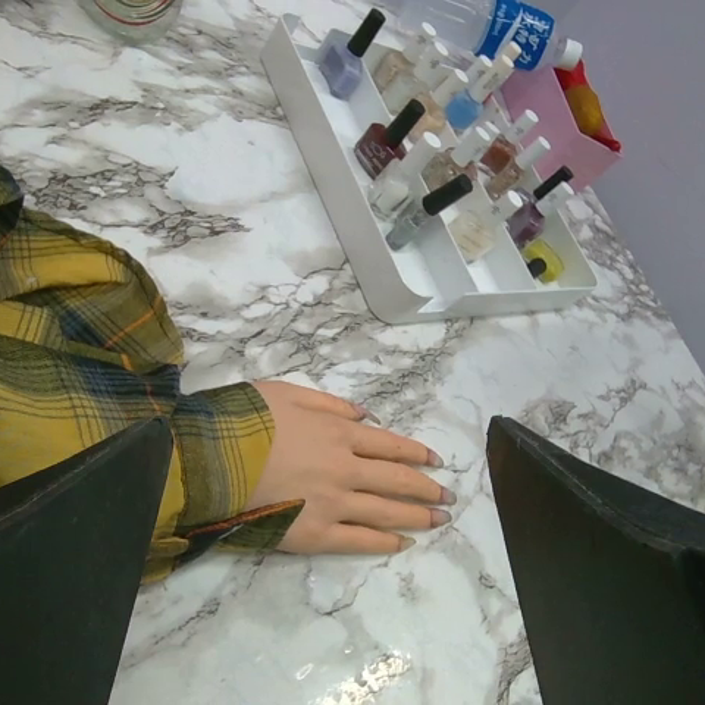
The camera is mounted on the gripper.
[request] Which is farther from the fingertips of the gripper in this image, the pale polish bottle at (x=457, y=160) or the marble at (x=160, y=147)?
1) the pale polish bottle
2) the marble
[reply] 1
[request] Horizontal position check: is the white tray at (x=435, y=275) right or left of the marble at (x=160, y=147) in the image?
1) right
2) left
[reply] 1
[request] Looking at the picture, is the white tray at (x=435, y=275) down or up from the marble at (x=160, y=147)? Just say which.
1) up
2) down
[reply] 2
